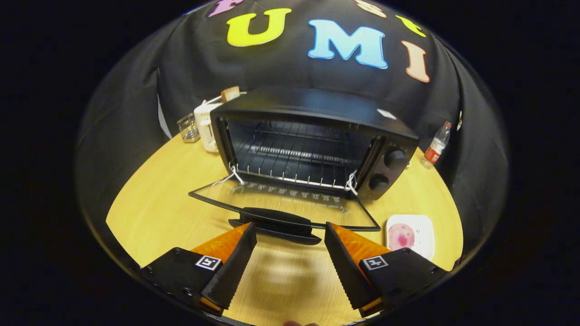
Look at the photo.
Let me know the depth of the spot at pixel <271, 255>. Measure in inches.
roughly 7.4in
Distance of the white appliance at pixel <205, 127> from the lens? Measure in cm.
roughly 32.0cm
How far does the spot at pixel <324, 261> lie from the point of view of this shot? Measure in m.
roughly 0.180m
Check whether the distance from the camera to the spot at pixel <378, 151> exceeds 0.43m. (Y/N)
N
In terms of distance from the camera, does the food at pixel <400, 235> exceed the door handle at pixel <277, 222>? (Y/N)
Y
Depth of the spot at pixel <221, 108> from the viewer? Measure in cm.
roughly 19.2cm
